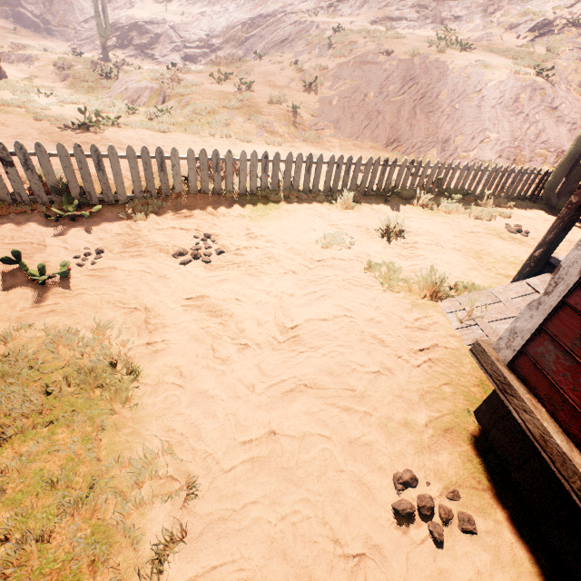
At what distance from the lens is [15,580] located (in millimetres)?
1615

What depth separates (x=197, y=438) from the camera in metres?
2.36

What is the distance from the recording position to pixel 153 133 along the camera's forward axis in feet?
31.5

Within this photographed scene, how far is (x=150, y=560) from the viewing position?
1.73m

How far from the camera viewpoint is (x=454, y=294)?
13.6 ft

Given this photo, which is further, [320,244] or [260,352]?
[320,244]

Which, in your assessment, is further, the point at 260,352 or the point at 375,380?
the point at 260,352

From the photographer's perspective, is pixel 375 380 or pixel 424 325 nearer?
pixel 375 380

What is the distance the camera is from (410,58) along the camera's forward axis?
14.1 m

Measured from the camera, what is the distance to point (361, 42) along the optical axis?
1614 cm

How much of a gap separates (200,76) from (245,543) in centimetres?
1942

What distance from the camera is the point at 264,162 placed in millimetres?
6027

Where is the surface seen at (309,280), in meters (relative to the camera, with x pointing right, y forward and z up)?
(0.26, 4.07, 0.15)

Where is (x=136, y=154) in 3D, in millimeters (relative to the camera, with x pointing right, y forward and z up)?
(-2760, 5211, 2434)

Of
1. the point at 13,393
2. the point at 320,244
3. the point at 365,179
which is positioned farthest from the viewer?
the point at 365,179

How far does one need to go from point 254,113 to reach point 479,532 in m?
13.0

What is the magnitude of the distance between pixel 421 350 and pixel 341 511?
175 cm

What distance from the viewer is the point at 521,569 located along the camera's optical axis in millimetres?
1787

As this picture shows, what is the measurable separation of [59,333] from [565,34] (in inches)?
1077

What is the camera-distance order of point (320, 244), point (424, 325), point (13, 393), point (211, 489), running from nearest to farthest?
point (211, 489) → point (13, 393) → point (424, 325) → point (320, 244)

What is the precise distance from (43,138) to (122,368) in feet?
27.2

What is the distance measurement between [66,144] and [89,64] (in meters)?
21.9

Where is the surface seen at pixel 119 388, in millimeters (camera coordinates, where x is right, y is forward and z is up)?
(-1480, 2512, -852)
